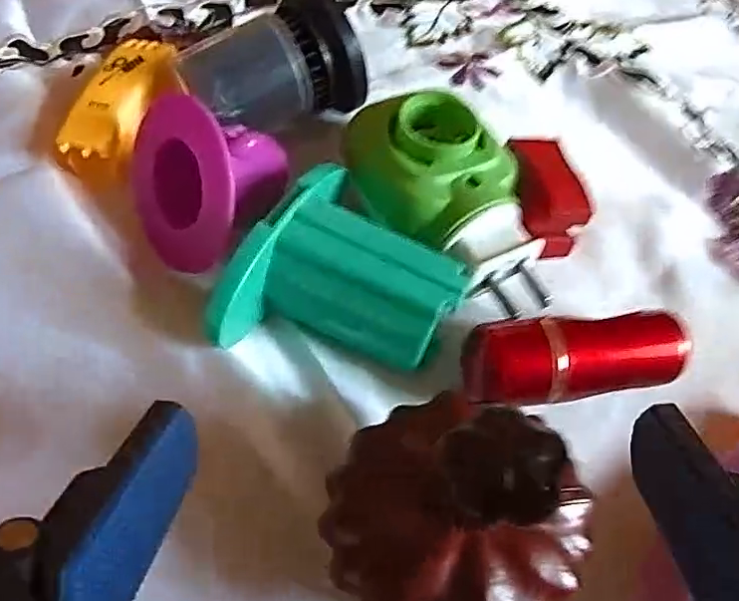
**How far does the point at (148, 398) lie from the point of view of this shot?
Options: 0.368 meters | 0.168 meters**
0.168 meters

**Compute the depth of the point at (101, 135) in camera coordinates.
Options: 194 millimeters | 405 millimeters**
194 millimeters

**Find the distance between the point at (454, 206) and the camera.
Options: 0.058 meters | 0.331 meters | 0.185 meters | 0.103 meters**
0.185 meters

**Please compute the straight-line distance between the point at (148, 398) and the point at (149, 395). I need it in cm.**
0.1 centimeters

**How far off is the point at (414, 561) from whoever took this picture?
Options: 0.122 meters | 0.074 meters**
0.122 meters

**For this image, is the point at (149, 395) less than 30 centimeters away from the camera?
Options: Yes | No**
Yes

